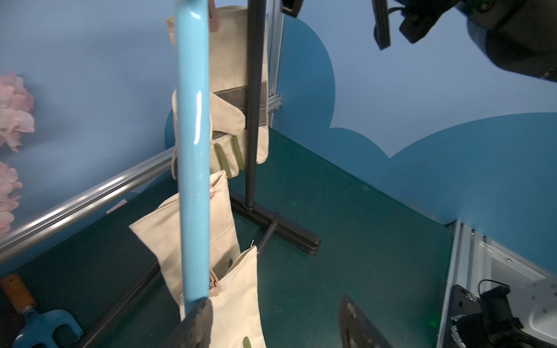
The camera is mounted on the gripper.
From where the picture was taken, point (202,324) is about 8.4cm away.
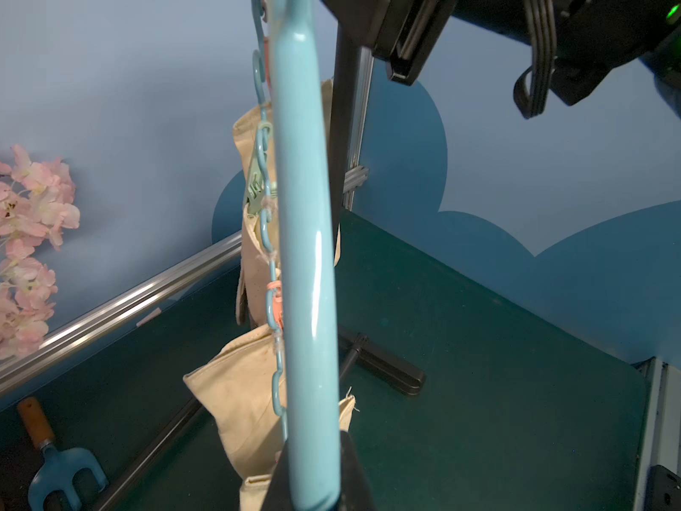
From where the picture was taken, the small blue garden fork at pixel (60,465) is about 30.5cm away.
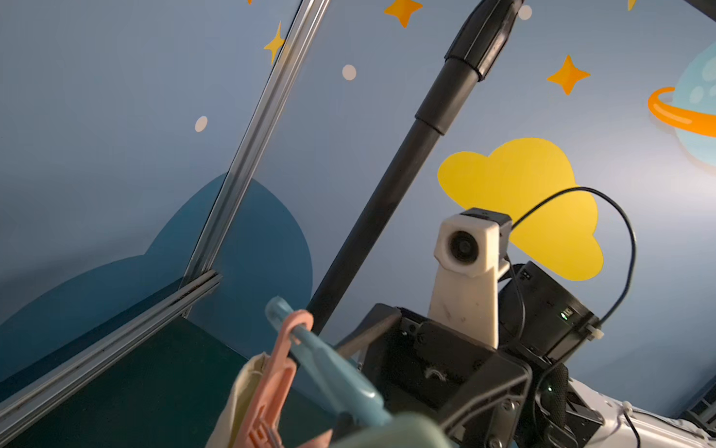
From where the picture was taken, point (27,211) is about 28.7cm away.
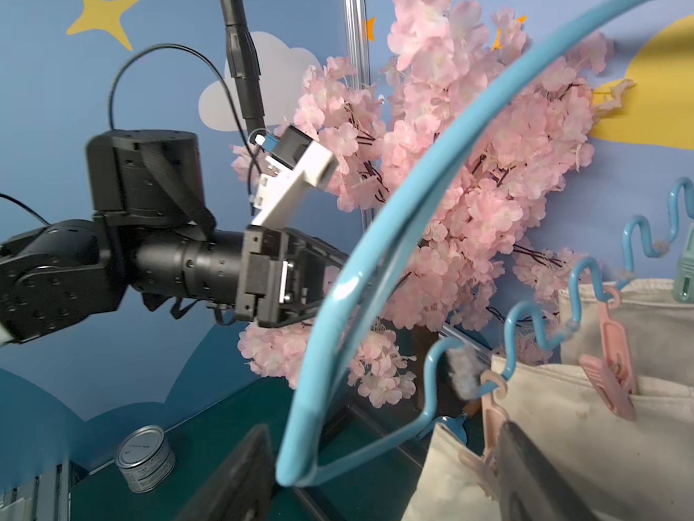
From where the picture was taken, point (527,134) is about 39.7cm away.
